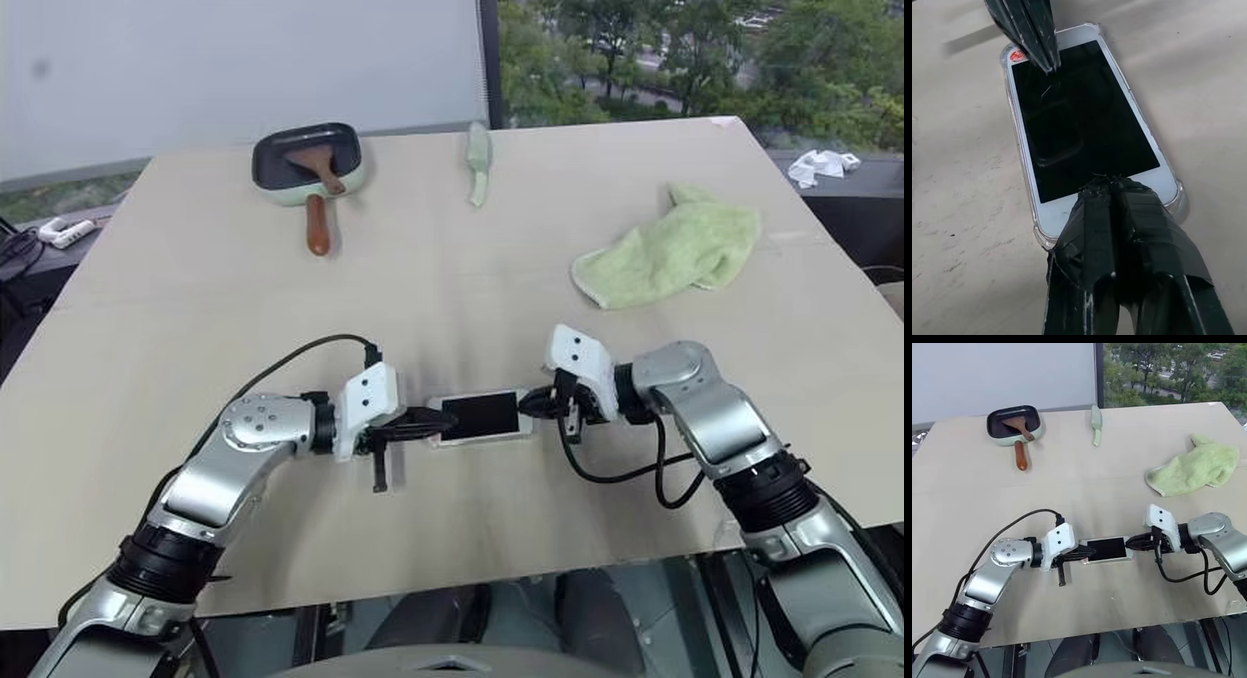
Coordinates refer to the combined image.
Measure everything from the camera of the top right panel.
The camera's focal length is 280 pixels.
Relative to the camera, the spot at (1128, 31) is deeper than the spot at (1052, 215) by 39 mm.
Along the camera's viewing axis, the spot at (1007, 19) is 130 mm out.
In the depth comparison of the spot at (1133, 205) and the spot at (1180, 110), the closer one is the spot at (1133, 205).
